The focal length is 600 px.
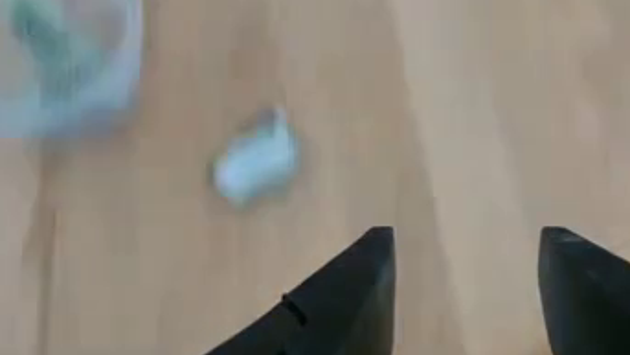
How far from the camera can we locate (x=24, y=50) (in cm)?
35.2

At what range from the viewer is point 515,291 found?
0.946ft

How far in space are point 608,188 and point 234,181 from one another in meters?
0.202

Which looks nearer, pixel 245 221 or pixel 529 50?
pixel 245 221

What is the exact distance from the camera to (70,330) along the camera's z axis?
28.8 cm

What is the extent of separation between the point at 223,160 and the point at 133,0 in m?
0.121

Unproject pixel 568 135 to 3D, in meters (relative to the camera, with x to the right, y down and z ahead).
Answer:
(0.146, -0.024, 0.324)

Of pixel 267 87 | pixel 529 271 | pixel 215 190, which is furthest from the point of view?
pixel 267 87

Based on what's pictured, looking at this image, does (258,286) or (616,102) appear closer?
(258,286)

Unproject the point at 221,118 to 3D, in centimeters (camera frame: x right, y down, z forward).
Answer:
(-4.9, -3.2, 33.3)

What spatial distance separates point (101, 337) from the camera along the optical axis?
0.287 metres

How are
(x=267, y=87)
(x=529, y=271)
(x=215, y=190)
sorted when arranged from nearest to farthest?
1. (x=529, y=271)
2. (x=215, y=190)
3. (x=267, y=87)

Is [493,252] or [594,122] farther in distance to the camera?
[594,122]

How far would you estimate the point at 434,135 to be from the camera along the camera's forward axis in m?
0.326

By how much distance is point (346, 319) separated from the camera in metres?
0.070

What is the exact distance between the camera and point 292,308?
2.93 inches

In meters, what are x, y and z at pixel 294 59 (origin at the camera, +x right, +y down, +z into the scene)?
(-0.011, -0.068, 0.348)

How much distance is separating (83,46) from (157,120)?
0.054 meters

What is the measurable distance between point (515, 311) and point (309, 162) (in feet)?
0.426

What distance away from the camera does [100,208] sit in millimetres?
312

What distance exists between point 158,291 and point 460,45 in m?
0.216

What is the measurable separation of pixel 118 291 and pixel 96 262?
0.019 metres

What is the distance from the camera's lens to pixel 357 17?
0.361m
